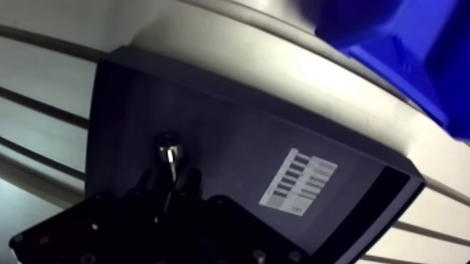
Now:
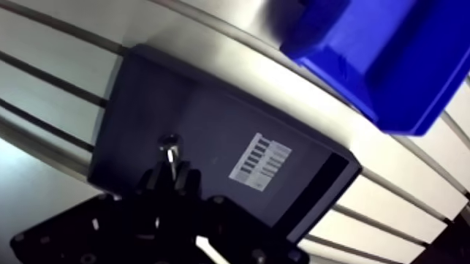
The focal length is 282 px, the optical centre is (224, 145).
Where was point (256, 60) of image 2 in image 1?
[284, 51]
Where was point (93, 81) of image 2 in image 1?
[74, 100]
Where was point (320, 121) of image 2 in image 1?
[372, 125]
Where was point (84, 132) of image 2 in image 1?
[78, 161]
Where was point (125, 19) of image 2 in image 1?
[100, 17]
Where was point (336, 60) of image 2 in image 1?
[391, 43]
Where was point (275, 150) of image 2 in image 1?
[316, 167]
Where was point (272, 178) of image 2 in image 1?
[313, 201]
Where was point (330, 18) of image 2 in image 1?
out of view
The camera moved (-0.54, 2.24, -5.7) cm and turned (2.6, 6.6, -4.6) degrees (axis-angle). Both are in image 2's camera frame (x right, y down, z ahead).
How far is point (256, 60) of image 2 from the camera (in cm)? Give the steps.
In image 1: (284, 51)
Lens distortion: too large to triangulate
Depth by eye ≈ 20.9 cm
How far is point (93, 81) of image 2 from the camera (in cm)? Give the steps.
In image 1: (74, 100)
Lens distortion: too large to triangulate
Depth by eye ≈ 21.5 cm
